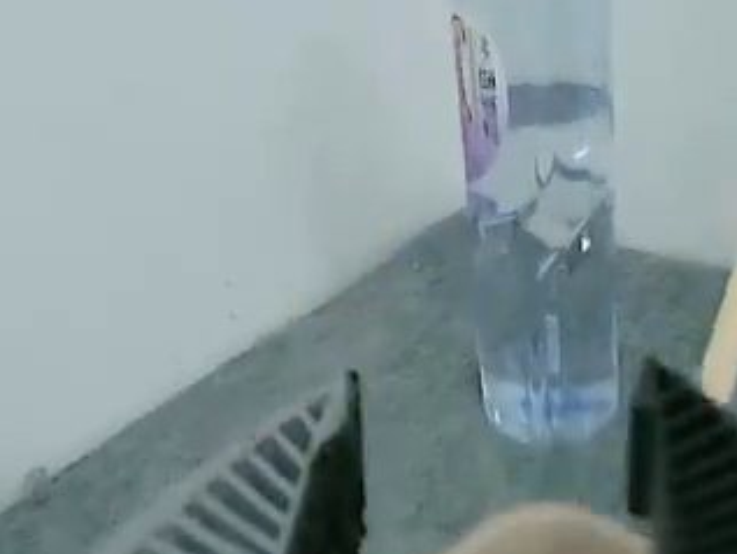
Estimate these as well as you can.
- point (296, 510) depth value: 103 mm
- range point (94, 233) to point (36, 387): 74 mm
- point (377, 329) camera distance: 559 mm
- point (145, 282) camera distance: 535 mm
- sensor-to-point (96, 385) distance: 525 mm
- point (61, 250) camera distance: 500 mm
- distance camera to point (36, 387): 503 mm
